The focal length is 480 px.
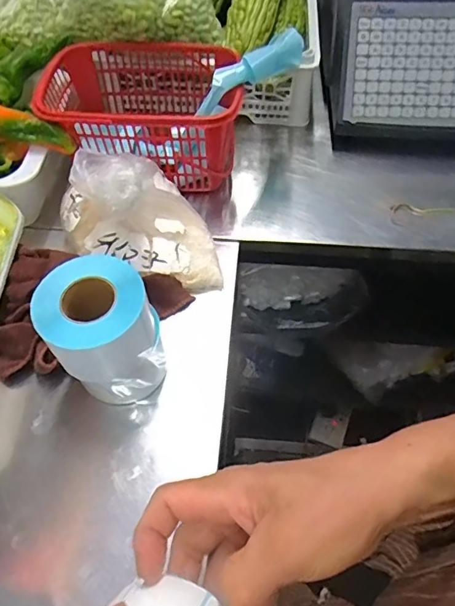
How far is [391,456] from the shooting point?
242mm

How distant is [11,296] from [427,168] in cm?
53.9

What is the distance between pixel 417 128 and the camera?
620 mm

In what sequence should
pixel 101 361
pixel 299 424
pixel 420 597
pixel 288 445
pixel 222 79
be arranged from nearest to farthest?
pixel 420 597 < pixel 101 361 < pixel 222 79 < pixel 299 424 < pixel 288 445

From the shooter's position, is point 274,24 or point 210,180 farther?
point 274,24

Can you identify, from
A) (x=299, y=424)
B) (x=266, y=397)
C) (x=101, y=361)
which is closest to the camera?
(x=101, y=361)

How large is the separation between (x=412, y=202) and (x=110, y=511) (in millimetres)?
484

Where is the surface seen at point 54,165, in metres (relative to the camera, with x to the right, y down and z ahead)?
(-0.219, -0.174, 0.604)

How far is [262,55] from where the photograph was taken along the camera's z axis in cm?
49.7

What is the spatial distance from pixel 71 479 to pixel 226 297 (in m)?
0.23

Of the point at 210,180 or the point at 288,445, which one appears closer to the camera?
the point at 210,180

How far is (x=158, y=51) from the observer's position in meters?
0.58

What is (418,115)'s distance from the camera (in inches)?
24.25

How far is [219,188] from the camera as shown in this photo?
60.2 centimetres

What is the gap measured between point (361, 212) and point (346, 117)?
13.9 centimetres

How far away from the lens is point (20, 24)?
61.7cm

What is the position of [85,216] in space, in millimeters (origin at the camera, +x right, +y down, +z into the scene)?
(-146, -89, 489)

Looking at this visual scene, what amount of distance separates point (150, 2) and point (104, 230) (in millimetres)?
273

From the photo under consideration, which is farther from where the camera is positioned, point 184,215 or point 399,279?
point 399,279

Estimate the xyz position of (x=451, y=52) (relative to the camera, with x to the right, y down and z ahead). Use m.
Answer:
(0.284, -0.319, 0.606)

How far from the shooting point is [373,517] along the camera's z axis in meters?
0.22

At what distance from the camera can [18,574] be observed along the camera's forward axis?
1.204 ft

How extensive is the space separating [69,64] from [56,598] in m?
0.55
